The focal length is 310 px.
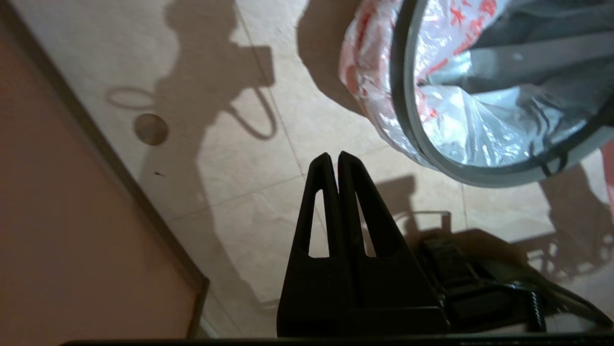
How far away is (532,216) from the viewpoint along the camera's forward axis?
2.375 feet

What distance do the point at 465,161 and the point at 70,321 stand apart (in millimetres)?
516

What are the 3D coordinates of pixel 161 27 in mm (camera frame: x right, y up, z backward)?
(-237, 242, -506)

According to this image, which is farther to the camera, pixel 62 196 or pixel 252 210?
pixel 252 210

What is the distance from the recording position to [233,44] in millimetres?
523

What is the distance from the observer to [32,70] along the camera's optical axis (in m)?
0.472

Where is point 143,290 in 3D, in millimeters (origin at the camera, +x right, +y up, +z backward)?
(-283, -199, -536)

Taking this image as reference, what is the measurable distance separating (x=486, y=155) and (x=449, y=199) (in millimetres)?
363

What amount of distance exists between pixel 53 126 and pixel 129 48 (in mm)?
171

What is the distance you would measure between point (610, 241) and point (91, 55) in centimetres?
120.0

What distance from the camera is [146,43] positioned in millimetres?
514

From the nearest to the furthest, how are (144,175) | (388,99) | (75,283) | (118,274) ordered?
(388,99)
(75,283)
(118,274)
(144,175)

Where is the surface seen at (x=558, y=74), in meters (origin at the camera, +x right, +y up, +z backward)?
(0.270, 0.109, -0.331)

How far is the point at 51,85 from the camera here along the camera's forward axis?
0.496 m

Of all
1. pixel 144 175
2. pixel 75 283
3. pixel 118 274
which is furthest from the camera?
pixel 144 175

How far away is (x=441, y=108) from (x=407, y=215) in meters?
0.417

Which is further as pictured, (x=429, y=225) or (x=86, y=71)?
(x=429, y=225)

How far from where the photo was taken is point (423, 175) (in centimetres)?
66.0

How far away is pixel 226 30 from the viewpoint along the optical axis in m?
0.512

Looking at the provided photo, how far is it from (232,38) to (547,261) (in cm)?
90.6

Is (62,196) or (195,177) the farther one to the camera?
(195,177)

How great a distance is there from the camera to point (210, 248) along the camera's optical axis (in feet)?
2.302

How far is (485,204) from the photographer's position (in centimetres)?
70.2
